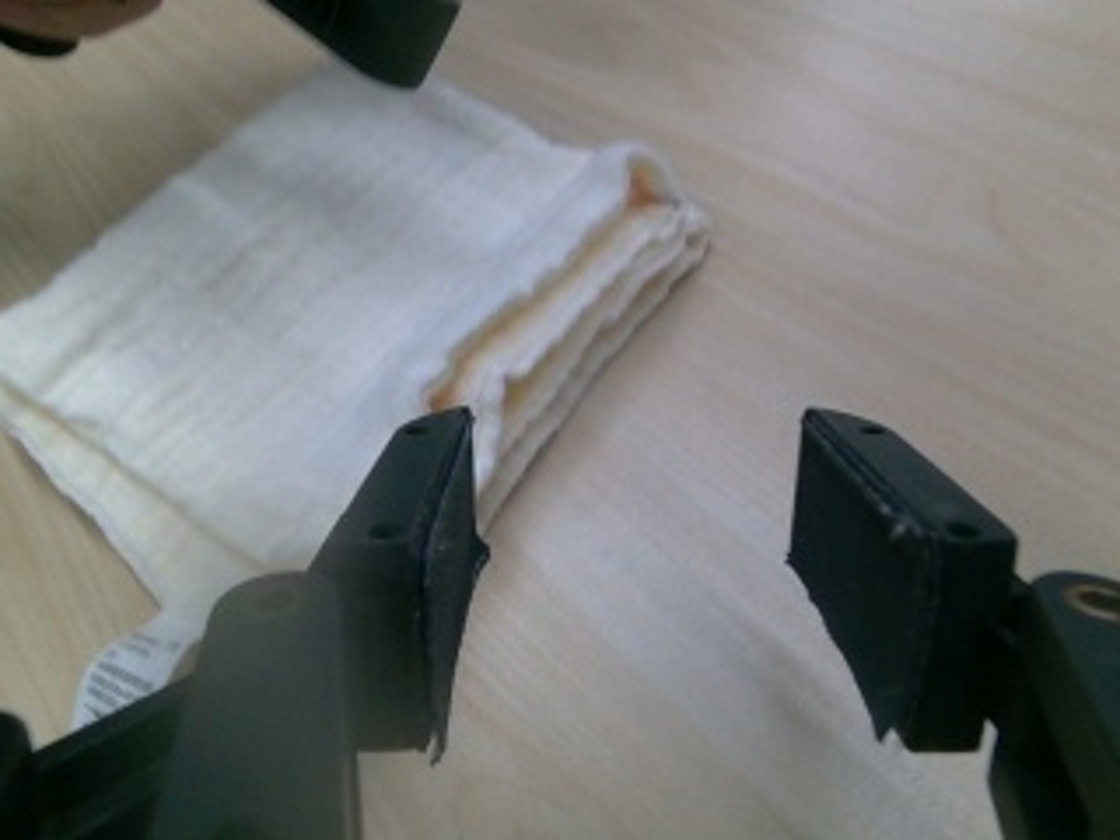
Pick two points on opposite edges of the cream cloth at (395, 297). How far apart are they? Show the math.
Physical size ≈ 16.1 cm
Opposite edges: (101, 523), (587, 151)
Size in pixels = √((587 − 101)² + (523 − 151)²) = 612 px
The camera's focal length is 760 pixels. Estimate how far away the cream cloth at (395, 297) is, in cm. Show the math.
Depth = focal length × physical size ÷ size in pixels = 760 × 16.1 ÷ 612 = 20.0 cm
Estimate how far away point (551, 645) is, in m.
0.15
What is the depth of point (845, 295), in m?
0.18
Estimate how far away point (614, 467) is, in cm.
16.4
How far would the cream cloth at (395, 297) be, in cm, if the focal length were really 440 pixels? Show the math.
Depth = focal length × physical size ÷ size in pixels = 440 × 16.1 ÷ 612 = 11.6 cm
